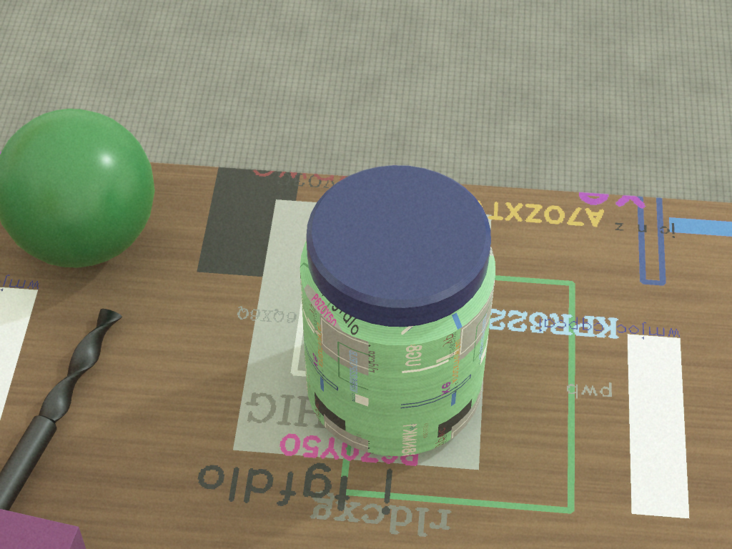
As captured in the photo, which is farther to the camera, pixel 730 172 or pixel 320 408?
pixel 730 172

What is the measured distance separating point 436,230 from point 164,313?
154 millimetres

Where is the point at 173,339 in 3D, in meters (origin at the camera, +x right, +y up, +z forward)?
(-0.080, -0.027, 0.601)

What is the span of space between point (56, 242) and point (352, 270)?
0.15m

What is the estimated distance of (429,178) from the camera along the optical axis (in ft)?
1.71

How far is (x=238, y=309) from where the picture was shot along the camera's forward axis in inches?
24.06

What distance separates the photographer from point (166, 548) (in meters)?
0.54

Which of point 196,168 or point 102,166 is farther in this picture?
point 196,168

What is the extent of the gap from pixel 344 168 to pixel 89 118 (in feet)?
4.39

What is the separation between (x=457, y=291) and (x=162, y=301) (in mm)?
169

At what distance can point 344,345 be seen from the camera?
1.677 feet

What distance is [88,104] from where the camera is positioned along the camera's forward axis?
199.8cm

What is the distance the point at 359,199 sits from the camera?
1.693ft

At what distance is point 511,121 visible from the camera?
6.497ft

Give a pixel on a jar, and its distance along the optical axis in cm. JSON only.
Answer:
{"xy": [396, 308], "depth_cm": 48.9}

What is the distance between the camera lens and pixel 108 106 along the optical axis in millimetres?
1996

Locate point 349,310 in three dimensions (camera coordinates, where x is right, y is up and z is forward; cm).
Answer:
(-0.6, -1.2, 49.8)

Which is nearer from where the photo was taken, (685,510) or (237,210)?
(685,510)
